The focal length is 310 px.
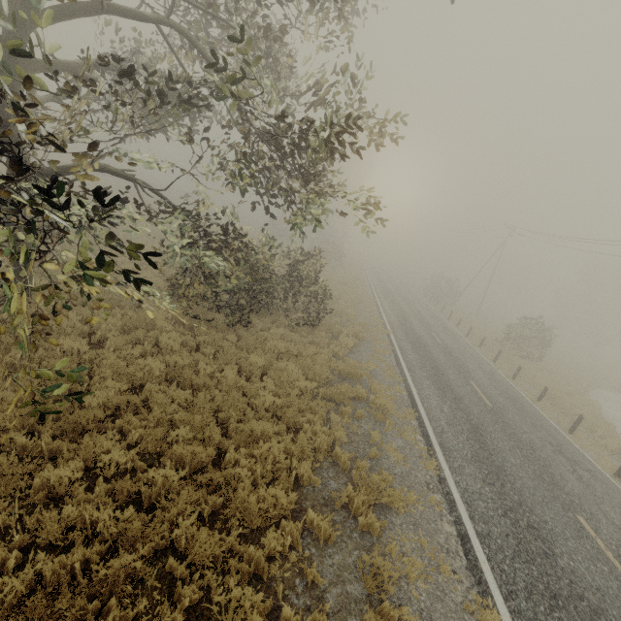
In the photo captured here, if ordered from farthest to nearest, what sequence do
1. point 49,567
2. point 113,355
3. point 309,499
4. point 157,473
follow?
point 113,355
point 309,499
point 157,473
point 49,567

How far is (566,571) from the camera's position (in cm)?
630

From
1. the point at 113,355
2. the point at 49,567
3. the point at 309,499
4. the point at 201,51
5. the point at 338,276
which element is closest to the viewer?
the point at 49,567

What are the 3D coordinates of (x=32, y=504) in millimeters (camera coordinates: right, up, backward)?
(-4095, -2852, -4574)

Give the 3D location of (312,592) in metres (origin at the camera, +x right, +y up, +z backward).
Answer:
(0.04, -4.21, -4.63)

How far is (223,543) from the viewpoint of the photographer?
4.76 m

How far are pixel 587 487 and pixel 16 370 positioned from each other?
15.9m

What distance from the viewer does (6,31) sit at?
6.33 m

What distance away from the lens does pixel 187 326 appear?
36.1 feet

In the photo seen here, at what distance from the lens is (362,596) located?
4.80m

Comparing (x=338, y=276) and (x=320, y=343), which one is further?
(x=338, y=276)

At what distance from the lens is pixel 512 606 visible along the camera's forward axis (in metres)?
5.30

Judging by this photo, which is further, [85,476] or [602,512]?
[602,512]

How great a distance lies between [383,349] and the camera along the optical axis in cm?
1569

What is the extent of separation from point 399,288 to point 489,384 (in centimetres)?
2382

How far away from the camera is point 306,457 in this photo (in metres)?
7.03

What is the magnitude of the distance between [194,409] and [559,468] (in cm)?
1164

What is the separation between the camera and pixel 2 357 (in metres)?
6.48

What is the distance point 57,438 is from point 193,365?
3.47m

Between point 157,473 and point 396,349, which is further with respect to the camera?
point 396,349

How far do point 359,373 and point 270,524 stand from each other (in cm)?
689

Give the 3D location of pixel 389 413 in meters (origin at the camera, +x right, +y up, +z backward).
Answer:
(2.38, -3.11, -9.34)

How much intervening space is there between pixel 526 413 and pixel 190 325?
14744mm
